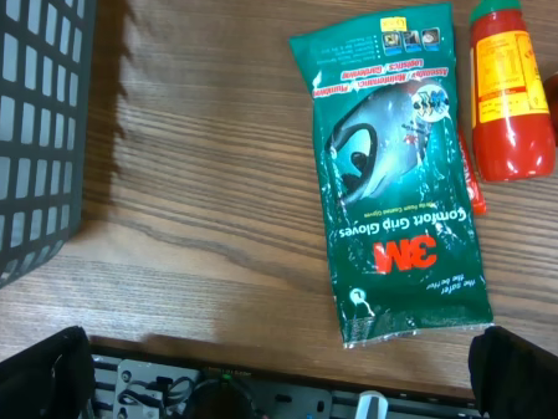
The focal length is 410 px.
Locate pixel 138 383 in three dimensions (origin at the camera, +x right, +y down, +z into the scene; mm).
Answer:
(-128, 159, 371)

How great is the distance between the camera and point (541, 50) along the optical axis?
0.365 m

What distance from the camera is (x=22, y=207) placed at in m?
0.275

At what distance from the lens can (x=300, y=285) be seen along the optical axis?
1.274 feet

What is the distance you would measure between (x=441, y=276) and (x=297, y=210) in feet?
0.476

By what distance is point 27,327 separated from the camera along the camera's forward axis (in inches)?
15.78

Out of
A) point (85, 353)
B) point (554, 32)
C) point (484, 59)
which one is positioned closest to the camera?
point (85, 353)

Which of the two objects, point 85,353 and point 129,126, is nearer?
point 85,353

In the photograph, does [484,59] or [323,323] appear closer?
[484,59]

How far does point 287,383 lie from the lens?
371 mm

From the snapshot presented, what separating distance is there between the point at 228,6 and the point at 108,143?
170 millimetres

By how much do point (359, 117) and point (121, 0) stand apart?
0.813 feet

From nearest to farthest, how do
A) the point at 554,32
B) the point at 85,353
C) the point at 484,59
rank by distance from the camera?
the point at 85,353 < the point at 484,59 < the point at 554,32

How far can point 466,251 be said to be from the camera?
0.358 metres

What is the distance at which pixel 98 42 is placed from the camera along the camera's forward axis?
0.379 metres

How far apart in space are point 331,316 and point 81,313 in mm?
244

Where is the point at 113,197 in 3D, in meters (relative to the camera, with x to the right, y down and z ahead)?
(-0.158, -0.012, 0.389)

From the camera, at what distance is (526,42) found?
12.63 inches

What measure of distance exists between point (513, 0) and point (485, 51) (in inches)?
1.96

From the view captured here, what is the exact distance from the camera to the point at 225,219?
38.7 centimetres

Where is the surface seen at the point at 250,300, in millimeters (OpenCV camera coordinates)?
(-27, 87, 391)

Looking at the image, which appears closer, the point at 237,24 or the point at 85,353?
the point at 85,353

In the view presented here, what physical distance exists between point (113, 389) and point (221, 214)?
19.2 centimetres
